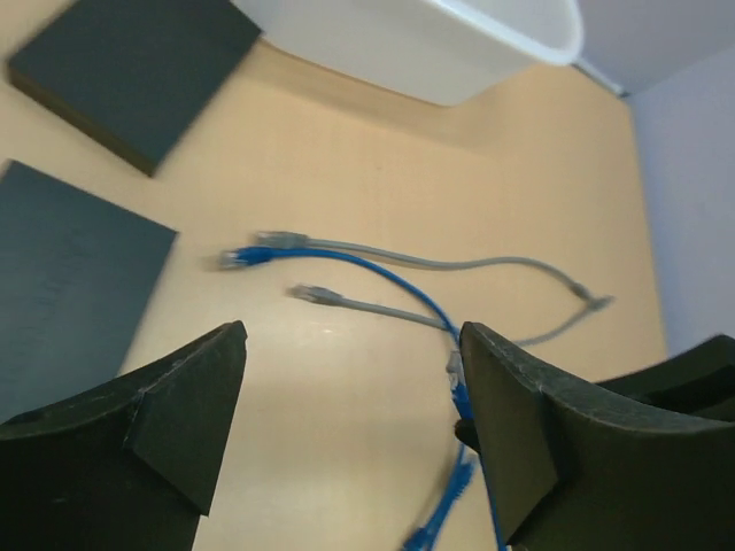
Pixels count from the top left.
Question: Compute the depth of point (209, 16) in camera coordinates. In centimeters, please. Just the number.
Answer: 34.2

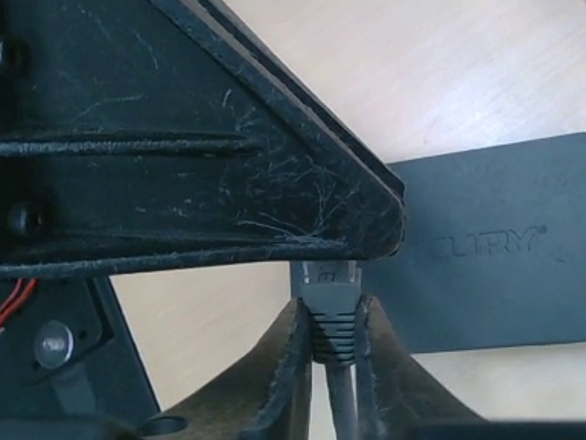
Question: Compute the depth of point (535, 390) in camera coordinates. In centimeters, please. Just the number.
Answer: 28.3

